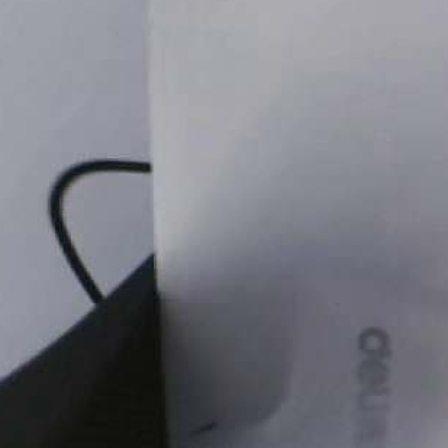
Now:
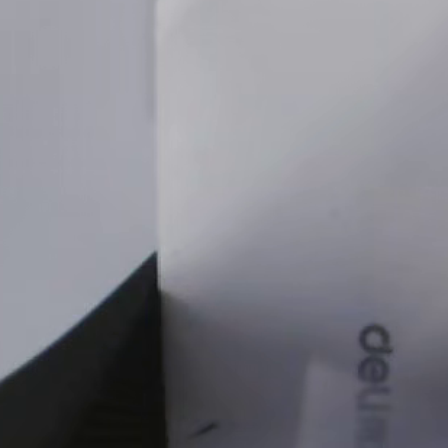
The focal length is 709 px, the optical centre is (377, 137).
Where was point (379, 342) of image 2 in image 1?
moved
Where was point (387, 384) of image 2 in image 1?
moved
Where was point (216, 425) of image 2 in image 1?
moved
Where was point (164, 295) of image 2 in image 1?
on the gripper
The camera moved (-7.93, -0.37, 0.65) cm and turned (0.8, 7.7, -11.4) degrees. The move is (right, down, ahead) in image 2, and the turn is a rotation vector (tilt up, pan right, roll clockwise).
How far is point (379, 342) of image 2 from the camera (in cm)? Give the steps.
In image 1: it moved, so can't triangulate
Depth ≈ 10.7 cm
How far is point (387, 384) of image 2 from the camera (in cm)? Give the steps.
In image 1: it moved, so can't triangulate
Depth ≈ 10.9 cm
